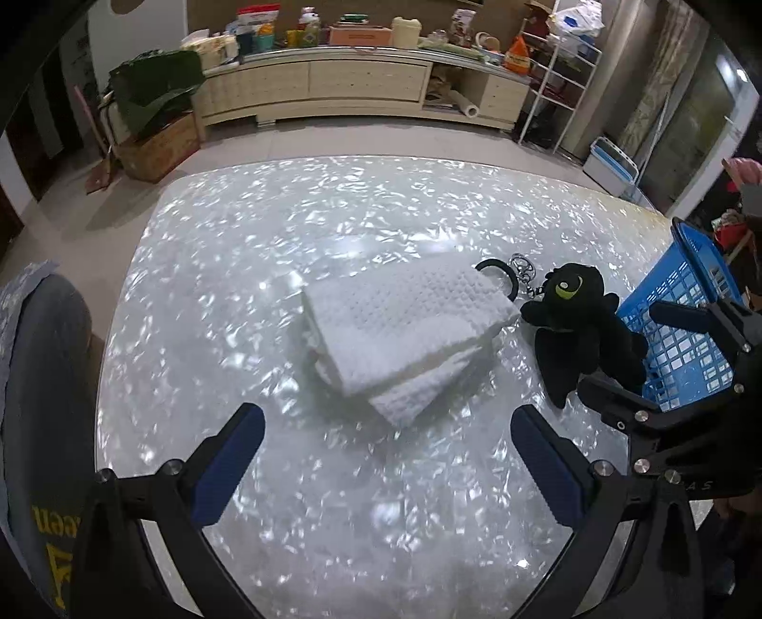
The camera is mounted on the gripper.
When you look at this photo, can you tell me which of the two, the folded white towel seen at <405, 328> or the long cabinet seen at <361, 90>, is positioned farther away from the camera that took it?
The long cabinet sits farther back.
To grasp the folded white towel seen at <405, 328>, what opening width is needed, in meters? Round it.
Roughly 0.09 m.
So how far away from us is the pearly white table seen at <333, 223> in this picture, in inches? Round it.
Around 10 in.
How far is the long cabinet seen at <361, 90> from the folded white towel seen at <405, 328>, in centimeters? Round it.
Looks like 139 cm.
